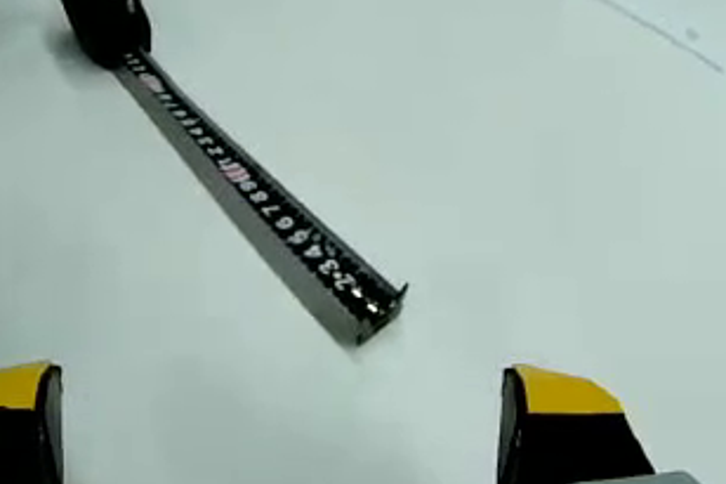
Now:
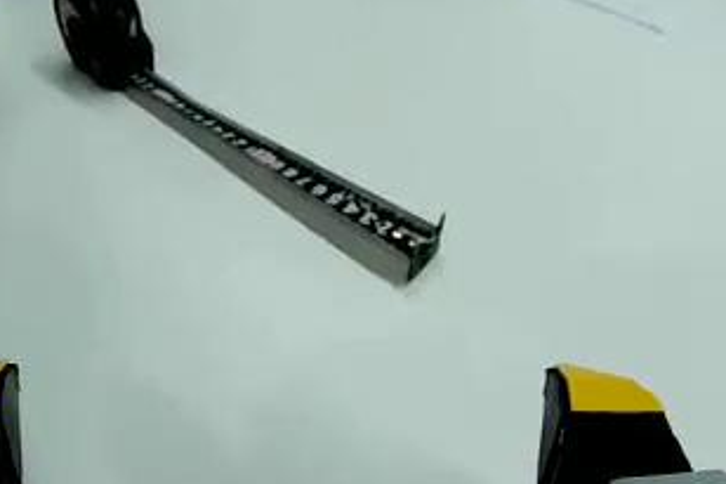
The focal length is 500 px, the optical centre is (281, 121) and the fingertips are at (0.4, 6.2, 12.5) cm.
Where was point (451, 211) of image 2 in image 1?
[424, 268]
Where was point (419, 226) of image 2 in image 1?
[381, 288]
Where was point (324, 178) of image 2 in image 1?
[294, 209]
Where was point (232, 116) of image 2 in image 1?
[214, 117]
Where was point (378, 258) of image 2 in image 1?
[331, 315]
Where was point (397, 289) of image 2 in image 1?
[346, 351]
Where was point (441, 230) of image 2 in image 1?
[402, 298]
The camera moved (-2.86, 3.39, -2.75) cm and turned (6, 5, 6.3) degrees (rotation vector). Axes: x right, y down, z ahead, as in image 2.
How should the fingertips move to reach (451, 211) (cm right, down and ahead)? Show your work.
In image 1: (424, 268)
Lens distortion: small
Without the rotation = (424, 268) rotated by (-6, -5, -6.3) degrees = (400, 308)
Parallax in y = 308 - 211 = 97 px
Pixels from centre = 308 - 121 = 187 px
Depth = (focal length * move down - pixels from centre * move ahead) / parallax = (500 * 3.39 - 187 * (-2.75)) / 97 = (1695 - (-514.25)) / 97 = 2209.25 / 97 = 22.8 cm
Right of the camera ≈ 8.2 cm
Down from the camera ≈ 4.3 cm
Offset = (right, down, depth) - fingertips = (8.2, 4.3, 22.8) - (0.4, 6.2, 12.5) = (7.8, -1.9, 10.3) cm
Between the fingers? no
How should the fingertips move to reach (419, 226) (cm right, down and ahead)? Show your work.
In image 1: (381, 288)
Lens distortion: small
Without the rotation = (381, 288) rotated by (-6, -5, -6.3) degrees = (360, 335)
Parallax in y = 335 - 226 = 109 px
Pixels from centre = 335 - 121 = 214 px
Depth = (focal length * move down - pixels from centre * move ahead) / parallax = (500 * 3.39 - 214 * (-2.75)) / 109 = (1695 - (-588.5)) / 109 = 2283.5 / 109 = 20.9 cm
Right of the camera ≈ 6.1 cm
Down from the camera ≈ 4.6 cm
Offset = (right, down, depth) - fingertips = (6.1, 4.6, 20.9) - (0.4, 6.2, 12.5) = (5.7, -1.6, 8.4) cm
Between the fingers? no
